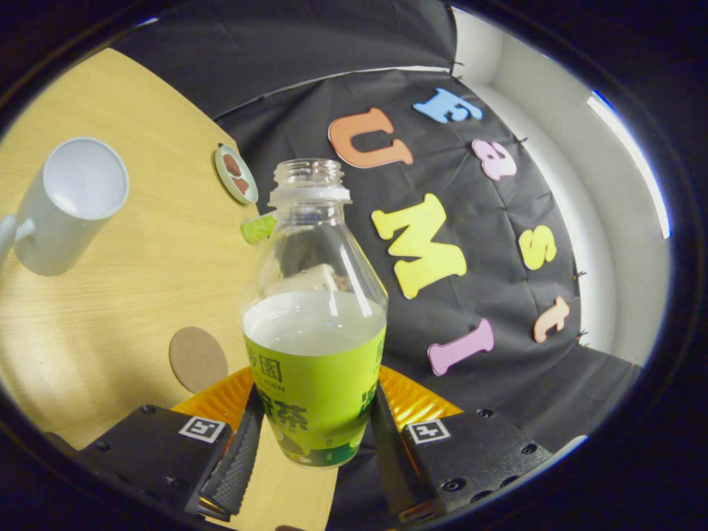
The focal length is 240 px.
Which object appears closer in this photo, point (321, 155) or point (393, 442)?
point (393, 442)

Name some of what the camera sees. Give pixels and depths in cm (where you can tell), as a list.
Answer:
- orange plate (410, 398): 9.8 cm
- white cup (63, 206)
- round brown coaster (198, 359): 24.3 cm
- uncapped clear bottle (314, 317)
- small round dish (235, 174)
- wooden table (137, 295): 18.8 cm

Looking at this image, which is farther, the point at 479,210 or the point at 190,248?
the point at 479,210

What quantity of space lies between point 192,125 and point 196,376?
2.506ft

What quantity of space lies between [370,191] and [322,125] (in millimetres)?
369

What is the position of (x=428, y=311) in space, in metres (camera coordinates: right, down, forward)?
(0.260, 0.177, 0.774)

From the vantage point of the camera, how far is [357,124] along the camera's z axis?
0.768 meters

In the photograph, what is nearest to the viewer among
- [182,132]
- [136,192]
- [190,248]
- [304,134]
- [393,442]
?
[393,442]

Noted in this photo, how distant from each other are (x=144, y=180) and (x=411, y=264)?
2.520ft

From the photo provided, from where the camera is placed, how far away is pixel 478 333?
773 millimetres

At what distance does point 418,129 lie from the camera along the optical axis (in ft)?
2.600

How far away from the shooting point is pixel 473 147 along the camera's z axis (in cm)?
80.4

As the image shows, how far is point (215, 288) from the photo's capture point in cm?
37.1

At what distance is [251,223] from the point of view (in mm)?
551

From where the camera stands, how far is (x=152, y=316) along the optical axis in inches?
7.83

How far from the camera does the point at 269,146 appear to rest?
0.736 meters

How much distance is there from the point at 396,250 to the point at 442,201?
0.280 meters

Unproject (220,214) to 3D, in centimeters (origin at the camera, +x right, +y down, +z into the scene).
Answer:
(-31.9, -14.4, 49.7)
